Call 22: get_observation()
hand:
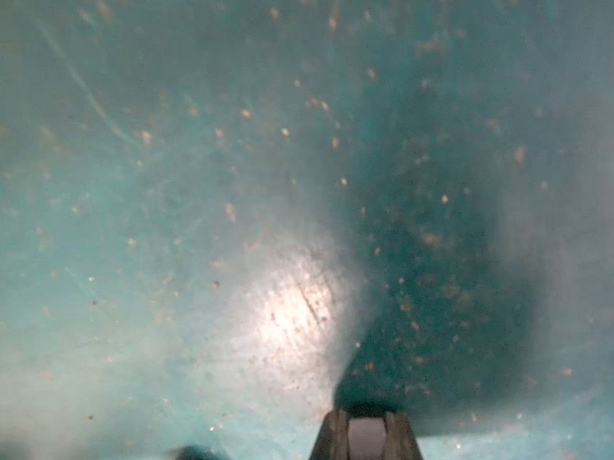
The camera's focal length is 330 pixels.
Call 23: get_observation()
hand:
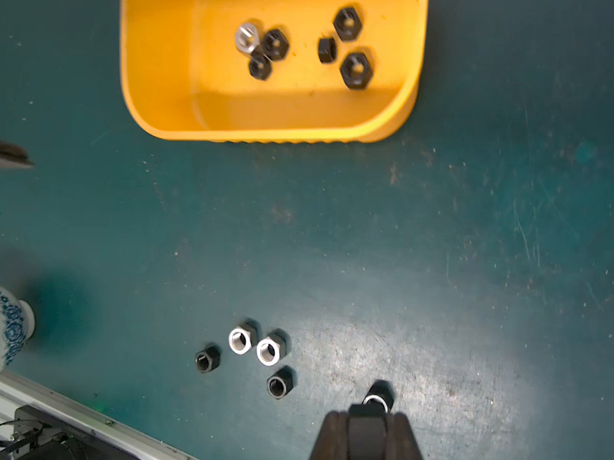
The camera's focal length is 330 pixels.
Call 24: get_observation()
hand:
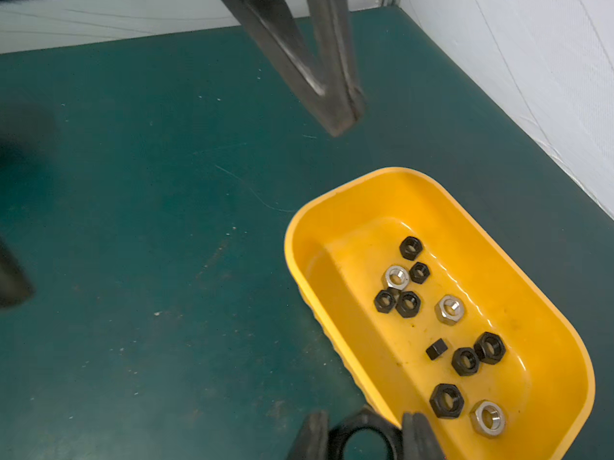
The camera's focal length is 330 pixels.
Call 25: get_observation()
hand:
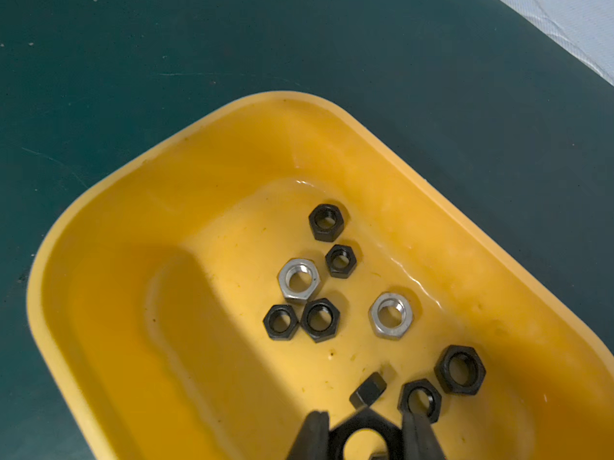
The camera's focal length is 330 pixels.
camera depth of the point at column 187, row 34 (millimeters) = 340
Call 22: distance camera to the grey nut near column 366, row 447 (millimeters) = 77
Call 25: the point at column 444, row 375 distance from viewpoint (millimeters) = 165
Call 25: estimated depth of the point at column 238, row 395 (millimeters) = 184
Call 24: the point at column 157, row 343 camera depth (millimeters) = 288
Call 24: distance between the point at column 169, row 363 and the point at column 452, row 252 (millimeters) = 273
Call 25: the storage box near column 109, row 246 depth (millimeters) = 184
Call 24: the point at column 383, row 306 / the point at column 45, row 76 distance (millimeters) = 485
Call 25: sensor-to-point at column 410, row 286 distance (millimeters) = 203
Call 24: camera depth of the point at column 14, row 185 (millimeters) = 371
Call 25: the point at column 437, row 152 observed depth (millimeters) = 258
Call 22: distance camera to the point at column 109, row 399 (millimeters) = 120
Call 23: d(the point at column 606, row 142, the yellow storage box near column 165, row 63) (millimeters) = 368
